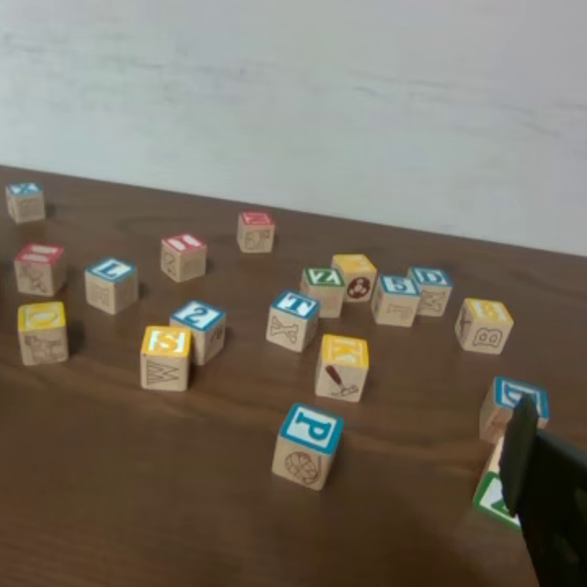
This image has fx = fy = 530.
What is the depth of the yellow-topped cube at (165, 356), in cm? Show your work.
Real size ≈ 4.0 cm
Opposite edges: (162, 388), (168, 327)
Size in the image = sqrt((168 - 162)^2 + (388 - 327)^2) = 61 px
Depth = focal length * real size / size in the image = 530 * 4.0 / 61 = 34.8 cm
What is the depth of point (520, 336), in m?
0.44
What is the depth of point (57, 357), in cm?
36.1
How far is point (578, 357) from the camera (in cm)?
42.2
